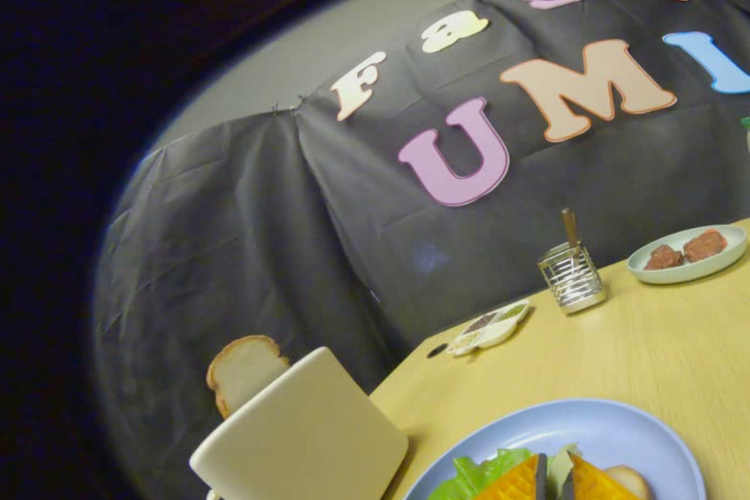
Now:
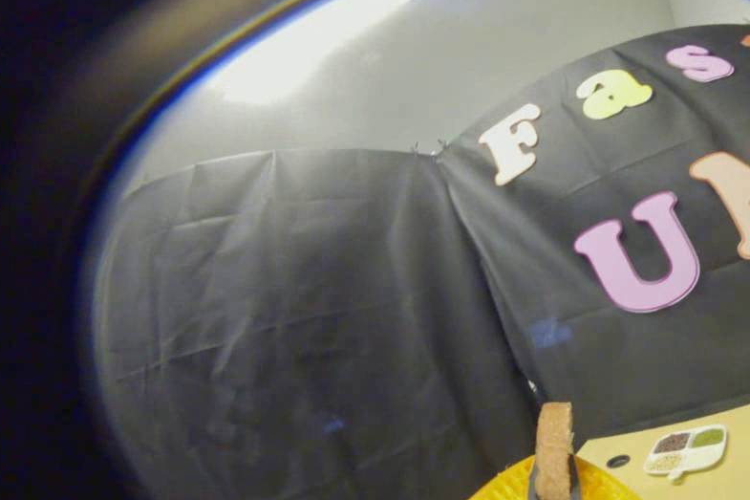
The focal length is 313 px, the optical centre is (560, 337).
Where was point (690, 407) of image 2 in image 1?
[522, 293]
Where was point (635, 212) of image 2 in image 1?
[449, 119]
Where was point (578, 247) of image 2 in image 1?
[401, 157]
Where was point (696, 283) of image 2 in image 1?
[507, 171]
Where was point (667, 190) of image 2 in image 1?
[478, 96]
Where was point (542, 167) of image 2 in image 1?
[376, 99]
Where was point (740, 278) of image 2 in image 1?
[550, 162]
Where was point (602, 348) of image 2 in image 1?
[424, 247]
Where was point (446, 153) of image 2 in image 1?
[304, 105]
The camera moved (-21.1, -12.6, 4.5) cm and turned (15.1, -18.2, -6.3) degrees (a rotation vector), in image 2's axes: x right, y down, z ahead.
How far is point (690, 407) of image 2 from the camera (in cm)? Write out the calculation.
In image 1: (522, 293)
Lens distortion: too large to triangulate
Depth ≈ 81.3 cm
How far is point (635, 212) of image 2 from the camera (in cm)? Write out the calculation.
In image 1: (449, 119)
Lens distortion: too large to triangulate
Depth ≈ 76.8 cm
